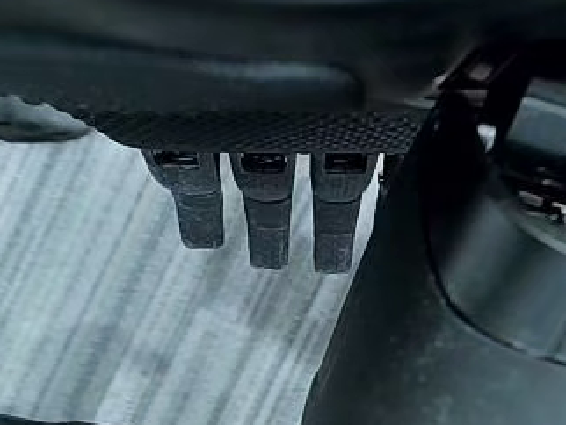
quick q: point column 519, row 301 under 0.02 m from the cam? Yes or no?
No.
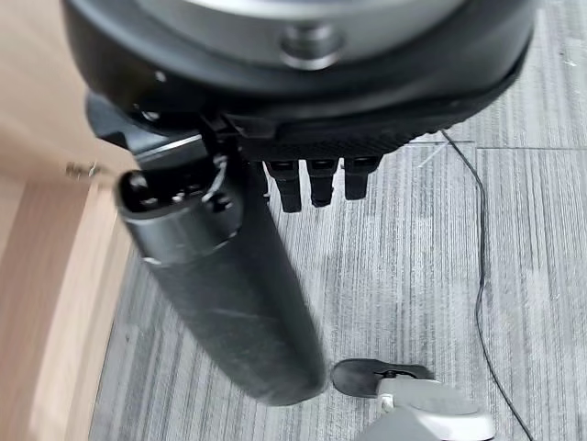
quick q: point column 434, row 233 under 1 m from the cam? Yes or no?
Yes.
